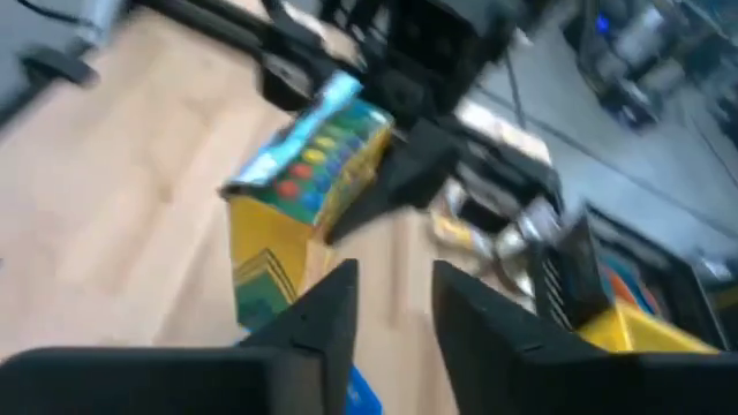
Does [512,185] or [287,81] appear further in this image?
[287,81]

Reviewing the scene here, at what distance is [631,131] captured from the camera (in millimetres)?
3751

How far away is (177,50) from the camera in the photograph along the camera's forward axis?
487 millimetres

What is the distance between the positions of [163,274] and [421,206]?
0.253 meters

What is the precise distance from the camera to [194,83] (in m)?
0.469

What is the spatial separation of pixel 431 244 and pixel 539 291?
173 mm

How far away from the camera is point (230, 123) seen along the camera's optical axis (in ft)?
1.509

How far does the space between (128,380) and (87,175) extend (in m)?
0.402

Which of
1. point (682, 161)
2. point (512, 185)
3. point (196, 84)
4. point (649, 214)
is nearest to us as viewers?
point (512, 185)

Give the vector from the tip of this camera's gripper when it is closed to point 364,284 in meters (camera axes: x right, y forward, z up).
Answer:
(-0.011, 0.316, -0.066)

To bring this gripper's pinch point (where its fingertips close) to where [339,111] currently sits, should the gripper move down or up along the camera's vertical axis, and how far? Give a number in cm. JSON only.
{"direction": "up", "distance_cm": 5.6}

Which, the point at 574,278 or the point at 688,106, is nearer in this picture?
the point at 574,278

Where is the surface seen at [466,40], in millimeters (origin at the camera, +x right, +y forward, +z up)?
(50, 182, 83)

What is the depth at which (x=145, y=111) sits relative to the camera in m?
0.416

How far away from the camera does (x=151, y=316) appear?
0.313 m

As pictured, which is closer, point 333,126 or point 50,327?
point 333,126

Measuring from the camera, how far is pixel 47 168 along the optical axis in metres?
0.338

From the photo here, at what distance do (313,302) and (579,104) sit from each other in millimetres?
4114

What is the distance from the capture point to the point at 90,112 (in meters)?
0.386

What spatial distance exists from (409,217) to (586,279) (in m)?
0.237

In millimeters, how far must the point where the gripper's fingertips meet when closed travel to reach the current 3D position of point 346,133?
57

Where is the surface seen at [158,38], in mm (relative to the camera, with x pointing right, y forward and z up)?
(-269, 481, 222)

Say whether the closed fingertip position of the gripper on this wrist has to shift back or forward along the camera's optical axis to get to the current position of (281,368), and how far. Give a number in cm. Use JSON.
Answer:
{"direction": "back", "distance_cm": 7.2}

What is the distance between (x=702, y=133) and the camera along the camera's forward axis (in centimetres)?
418.8

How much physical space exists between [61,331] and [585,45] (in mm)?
5008

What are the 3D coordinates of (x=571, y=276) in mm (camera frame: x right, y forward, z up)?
(192, 346, -62)

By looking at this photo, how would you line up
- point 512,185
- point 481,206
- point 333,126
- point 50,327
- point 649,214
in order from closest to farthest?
point 333,126 → point 512,185 → point 481,206 → point 50,327 → point 649,214
